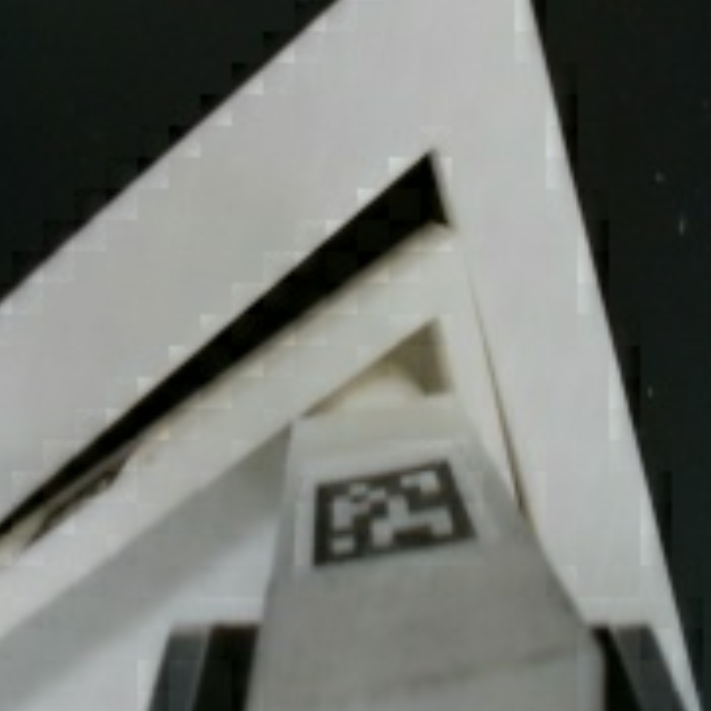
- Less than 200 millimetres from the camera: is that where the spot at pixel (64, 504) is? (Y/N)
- Y
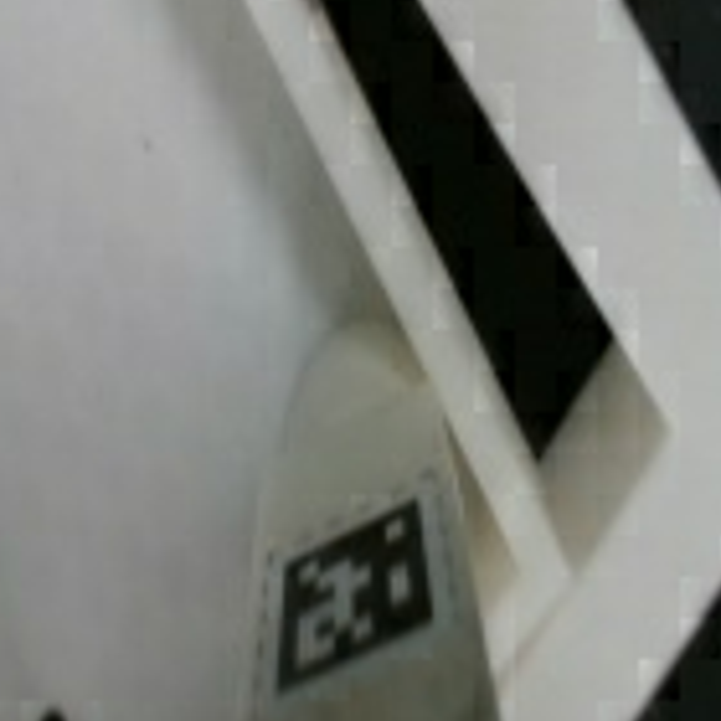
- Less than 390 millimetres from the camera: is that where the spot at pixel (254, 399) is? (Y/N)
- Y
